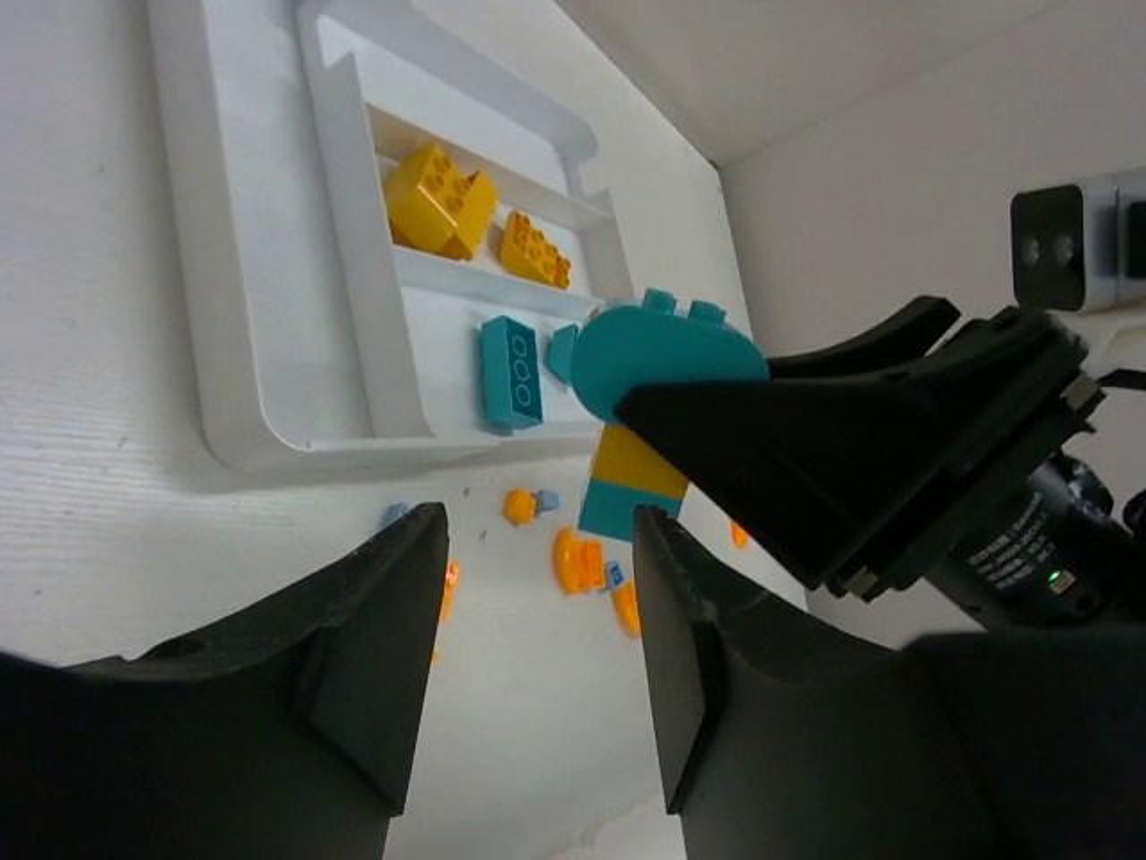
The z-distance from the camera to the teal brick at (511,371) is 0.425 metres.
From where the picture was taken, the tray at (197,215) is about 0.281 metres away.
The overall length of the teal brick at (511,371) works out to 0.070 metres.
